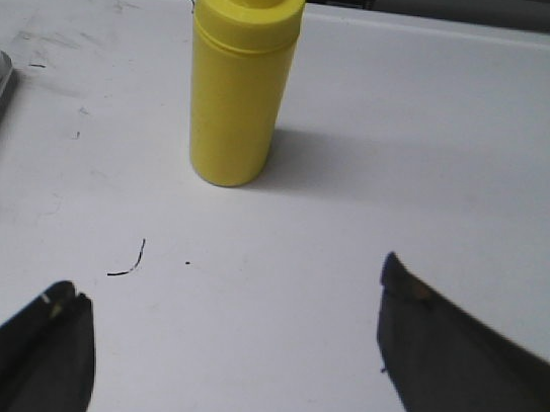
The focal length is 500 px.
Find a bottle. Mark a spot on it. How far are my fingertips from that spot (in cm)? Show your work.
Where the fingertips would meet: pixel (235, 313), depth ≈ 11.7 cm
Bottle: pixel (249, 8), depth ≈ 26.1 cm
Ahead = object depth - fingertip depth = 26.1 - 11.7 = 14.4 cm
Right of the fingertips ≈ 1.1 cm
Down from the fingertips ≈ -12.0 cm
Straight-line distance = √(ahead² + right² + down²) = √(14.4² + 1.1² + (-12.0)²) = 18.8 cm
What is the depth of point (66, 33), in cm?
46.8
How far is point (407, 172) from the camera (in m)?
0.42
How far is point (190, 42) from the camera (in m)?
0.48
